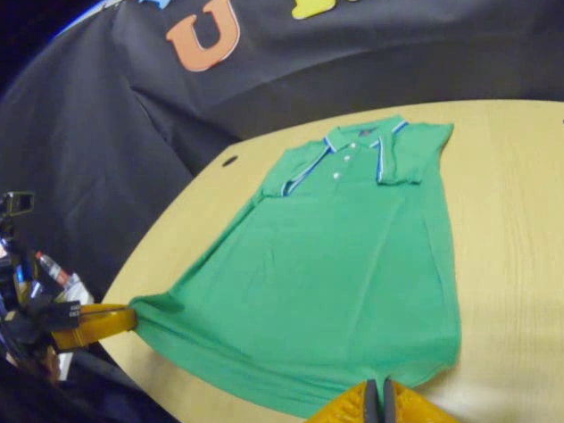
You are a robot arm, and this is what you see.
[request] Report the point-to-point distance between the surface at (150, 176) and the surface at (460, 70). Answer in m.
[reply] 1.049
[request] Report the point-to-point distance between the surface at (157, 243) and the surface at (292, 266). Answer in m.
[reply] 0.432
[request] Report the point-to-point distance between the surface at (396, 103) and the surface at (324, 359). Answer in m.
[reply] 0.664
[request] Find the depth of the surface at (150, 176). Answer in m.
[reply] 1.023
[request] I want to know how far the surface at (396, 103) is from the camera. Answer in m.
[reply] 0.632
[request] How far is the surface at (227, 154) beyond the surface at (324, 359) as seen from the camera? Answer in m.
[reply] 0.711
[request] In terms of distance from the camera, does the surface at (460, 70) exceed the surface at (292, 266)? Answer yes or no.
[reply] yes
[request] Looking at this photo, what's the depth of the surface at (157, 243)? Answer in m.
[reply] 0.634
